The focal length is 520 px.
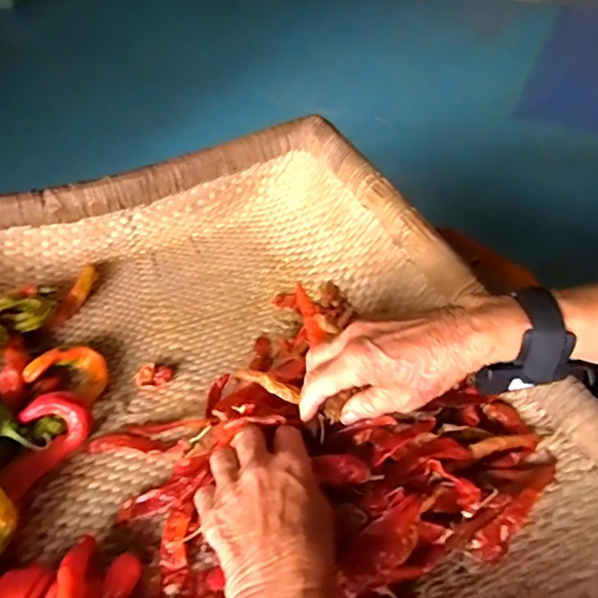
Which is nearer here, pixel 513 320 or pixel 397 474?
pixel 513 320

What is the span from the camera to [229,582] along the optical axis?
31.7cm

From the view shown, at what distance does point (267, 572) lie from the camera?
306mm

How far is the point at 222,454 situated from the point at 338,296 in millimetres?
289

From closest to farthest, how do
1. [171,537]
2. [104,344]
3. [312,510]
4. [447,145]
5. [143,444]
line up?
[312,510] → [171,537] → [143,444] → [104,344] → [447,145]

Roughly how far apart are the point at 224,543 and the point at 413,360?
0.526 feet

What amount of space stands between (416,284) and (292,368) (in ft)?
0.62

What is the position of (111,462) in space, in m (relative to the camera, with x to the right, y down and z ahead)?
(-0.166, 0.144, 0.506)

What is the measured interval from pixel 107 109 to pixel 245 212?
1719 mm

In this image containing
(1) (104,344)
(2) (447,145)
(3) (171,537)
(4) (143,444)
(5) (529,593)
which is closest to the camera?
(5) (529,593)

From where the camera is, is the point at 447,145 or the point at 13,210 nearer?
the point at 13,210

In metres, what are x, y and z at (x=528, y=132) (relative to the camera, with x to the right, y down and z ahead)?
(0.827, -0.602, 1.744)

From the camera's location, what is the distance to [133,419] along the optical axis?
53.3cm

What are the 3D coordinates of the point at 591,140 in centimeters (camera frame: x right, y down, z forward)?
(100.2, -54.4, 163.7)

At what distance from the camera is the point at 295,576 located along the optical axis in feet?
0.99

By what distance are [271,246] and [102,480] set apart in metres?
0.35

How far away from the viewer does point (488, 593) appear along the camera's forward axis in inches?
15.30

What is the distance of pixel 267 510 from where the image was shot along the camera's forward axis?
33.3 cm

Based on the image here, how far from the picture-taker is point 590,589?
37.8 centimetres

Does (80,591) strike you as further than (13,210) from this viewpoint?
No

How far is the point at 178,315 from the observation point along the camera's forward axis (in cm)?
63.3

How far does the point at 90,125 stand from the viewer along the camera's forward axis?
7.130 ft

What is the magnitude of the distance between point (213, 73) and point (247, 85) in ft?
0.52
